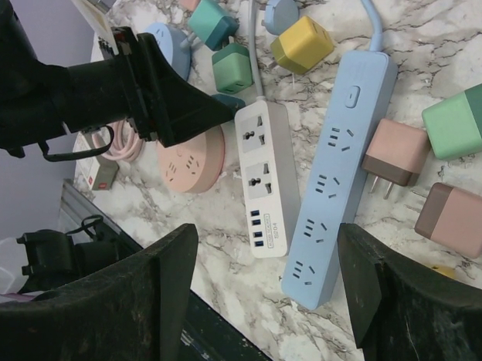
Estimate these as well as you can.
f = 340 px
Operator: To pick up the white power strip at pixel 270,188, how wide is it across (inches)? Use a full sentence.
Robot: The true width of the white power strip at pixel 270,188 is 2.2 inches.
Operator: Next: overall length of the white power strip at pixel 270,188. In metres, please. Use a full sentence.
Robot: A ruler laid along the white power strip at pixel 270,188 would read about 0.157 metres.
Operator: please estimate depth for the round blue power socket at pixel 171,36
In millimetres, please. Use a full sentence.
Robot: The round blue power socket at pixel 171,36 sits 445 millimetres from the camera.
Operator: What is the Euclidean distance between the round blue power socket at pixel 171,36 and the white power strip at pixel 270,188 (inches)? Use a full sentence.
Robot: Between the round blue power socket at pixel 171,36 and the white power strip at pixel 270,188, the distance is 10.7 inches.
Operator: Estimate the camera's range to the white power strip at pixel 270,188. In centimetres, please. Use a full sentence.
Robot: The white power strip at pixel 270,188 lies at roughly 33.1 centimetres from the camera.
